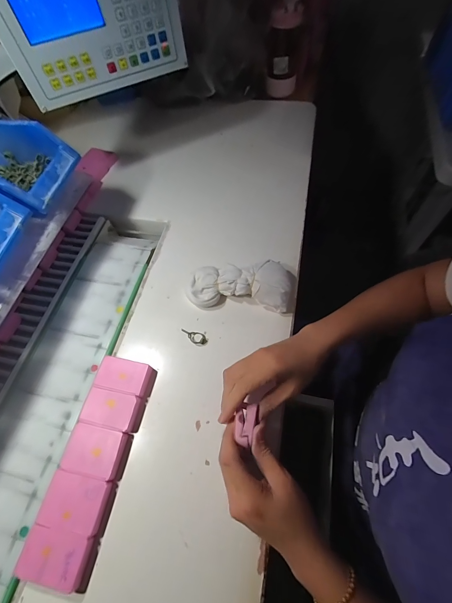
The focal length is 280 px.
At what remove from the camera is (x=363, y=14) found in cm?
59.4

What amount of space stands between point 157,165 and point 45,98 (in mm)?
221

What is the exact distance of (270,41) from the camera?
1.921 ft

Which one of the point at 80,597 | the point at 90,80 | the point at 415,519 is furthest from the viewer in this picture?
the point at 90,80

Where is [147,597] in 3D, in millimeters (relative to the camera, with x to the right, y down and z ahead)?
(-83, 311, 290)

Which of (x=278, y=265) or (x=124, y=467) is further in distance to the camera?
(x=278, y=265)

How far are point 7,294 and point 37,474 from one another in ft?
0.750

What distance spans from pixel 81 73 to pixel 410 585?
700mm

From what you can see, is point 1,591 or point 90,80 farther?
point 90,80

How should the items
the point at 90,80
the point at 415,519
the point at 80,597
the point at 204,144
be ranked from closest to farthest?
the point at 415,519 → the point at 80,597 → the point at 90,80 → the point at 204,144

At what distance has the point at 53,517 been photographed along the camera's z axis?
0.310 meters

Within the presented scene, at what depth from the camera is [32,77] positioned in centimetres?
39.6

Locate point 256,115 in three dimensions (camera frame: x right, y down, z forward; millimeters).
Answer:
(72, -437, 648)

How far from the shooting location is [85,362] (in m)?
0.404

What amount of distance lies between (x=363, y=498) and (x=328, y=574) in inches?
4.68

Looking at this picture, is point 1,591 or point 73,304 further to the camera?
point 73,304

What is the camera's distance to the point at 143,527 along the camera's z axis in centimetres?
31.6

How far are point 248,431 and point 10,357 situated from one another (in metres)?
0.387

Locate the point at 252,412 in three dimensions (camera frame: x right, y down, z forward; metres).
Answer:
(0.029, 0.121, 0.300)

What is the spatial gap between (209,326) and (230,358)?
6.0cm

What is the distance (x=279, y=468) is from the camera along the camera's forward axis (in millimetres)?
276

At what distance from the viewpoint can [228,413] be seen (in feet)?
0.967

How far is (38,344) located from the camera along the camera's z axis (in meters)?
0.423
